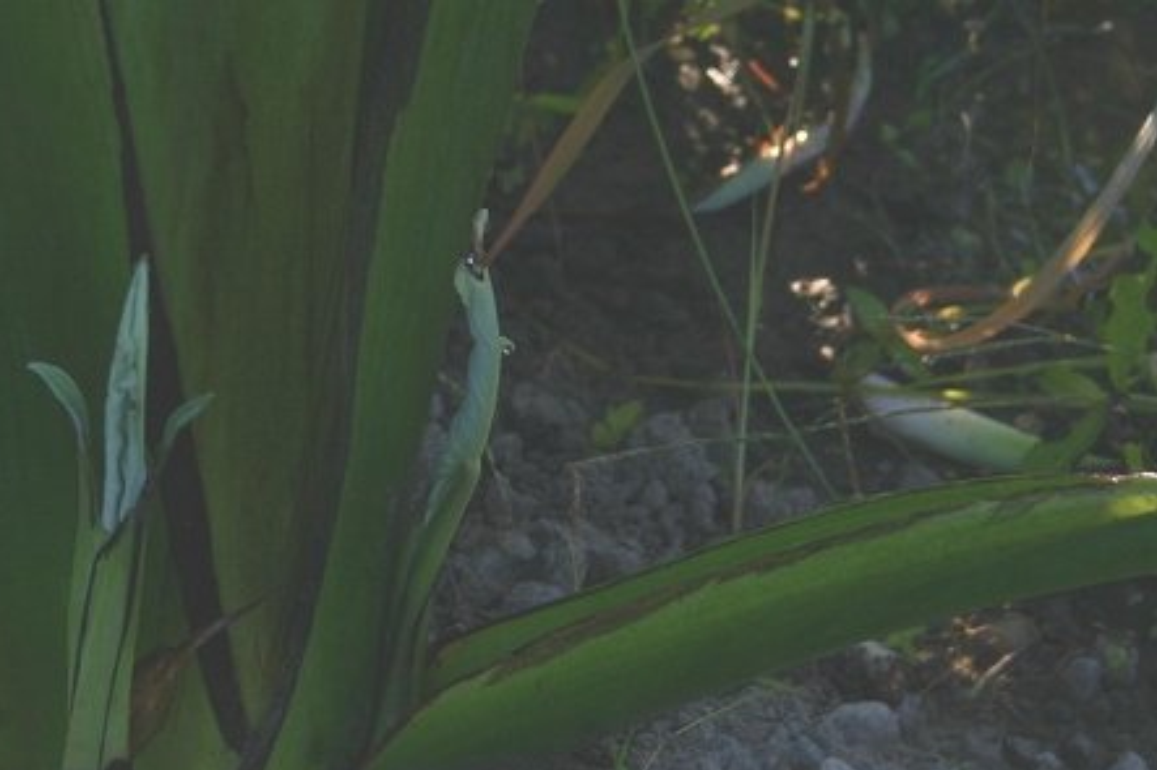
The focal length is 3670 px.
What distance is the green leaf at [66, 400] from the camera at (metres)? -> It's about 0.948 metres away.
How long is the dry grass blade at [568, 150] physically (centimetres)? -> 8.4 centimetres, roughly.
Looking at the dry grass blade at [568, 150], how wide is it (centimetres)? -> About 0.9 centimetres, judging by the image.
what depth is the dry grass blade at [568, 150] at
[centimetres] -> About 123.3 centimetres.
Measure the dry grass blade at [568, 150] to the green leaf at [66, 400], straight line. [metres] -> Around 0.333 metres, point to point.
